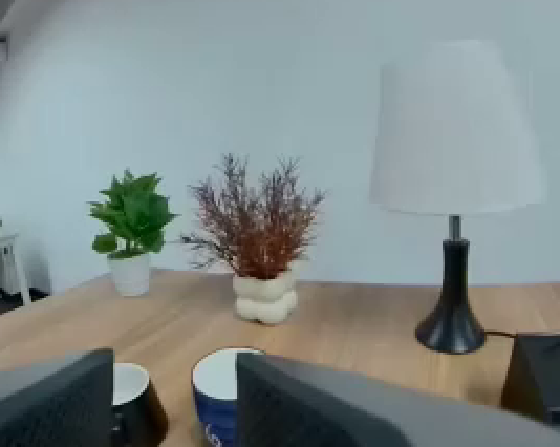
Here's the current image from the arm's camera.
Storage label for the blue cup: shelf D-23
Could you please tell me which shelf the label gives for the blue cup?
The label gives shelf D-23 for the blue cup.

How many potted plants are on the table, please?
There are two potted plants on the table.

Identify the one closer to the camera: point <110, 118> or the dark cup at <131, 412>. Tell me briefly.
The dark cup at <131, 412> is in front.

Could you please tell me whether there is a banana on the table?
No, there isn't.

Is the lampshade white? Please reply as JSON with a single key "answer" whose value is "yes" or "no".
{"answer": "yes"}

